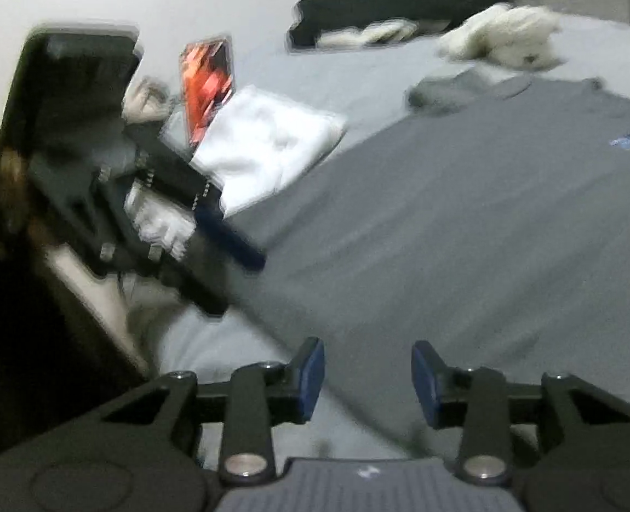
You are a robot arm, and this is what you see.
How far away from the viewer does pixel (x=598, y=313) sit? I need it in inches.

Approximately 7.6 in.

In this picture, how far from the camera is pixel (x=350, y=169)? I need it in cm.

Estimated at 40.1 cm.

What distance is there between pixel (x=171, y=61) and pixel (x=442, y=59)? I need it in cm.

Looks like 124.0 cm.

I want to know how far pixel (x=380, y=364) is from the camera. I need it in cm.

21.0 cm.

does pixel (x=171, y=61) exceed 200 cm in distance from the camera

No.

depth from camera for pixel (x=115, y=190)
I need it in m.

I'd say 0.182 m.

